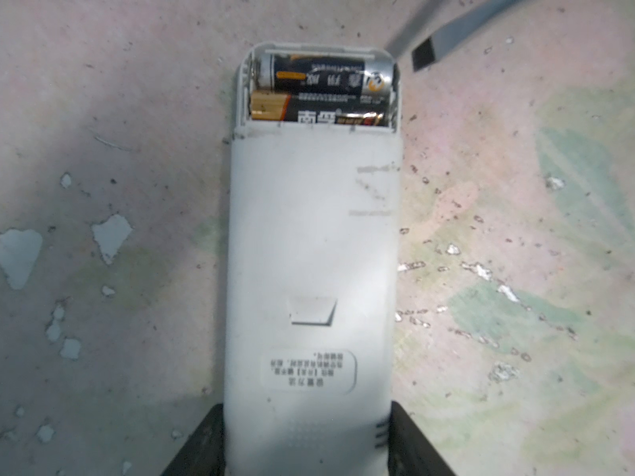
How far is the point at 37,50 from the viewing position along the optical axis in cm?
9.8

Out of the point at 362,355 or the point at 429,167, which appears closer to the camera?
the point at 362,355

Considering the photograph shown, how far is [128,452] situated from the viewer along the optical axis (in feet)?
0.29

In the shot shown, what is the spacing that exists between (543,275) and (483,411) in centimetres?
5.2

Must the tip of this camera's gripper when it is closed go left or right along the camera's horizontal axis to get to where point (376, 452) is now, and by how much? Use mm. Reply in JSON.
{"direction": "right", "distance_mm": 24}

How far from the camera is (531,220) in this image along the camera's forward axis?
4.06 inches

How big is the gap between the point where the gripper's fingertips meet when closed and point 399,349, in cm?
4.1

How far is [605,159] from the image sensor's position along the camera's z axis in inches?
4.17

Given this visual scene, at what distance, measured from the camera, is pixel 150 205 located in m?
0.10

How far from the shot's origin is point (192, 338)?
0.09m

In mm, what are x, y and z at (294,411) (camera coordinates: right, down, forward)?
(-7, 49, 77)

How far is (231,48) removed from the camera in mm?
102

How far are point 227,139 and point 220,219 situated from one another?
0.03 m

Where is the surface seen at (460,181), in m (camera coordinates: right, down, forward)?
(0.052, -0.019, 0.103)

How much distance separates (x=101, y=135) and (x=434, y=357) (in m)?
0.14

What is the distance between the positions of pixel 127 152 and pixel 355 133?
0.08m

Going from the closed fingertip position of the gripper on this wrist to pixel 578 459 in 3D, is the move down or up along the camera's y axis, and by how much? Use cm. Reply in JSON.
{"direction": "down", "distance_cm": 1.8}

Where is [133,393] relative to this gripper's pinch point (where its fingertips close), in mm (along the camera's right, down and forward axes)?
(-62, -5, 2)

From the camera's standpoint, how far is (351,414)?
0.08 meters

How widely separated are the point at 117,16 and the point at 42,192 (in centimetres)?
6.7

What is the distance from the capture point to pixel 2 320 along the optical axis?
0.297 feet

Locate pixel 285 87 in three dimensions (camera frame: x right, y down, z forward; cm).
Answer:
(-1.1, -4.4, 8.9)

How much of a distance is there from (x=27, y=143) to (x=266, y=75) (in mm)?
92
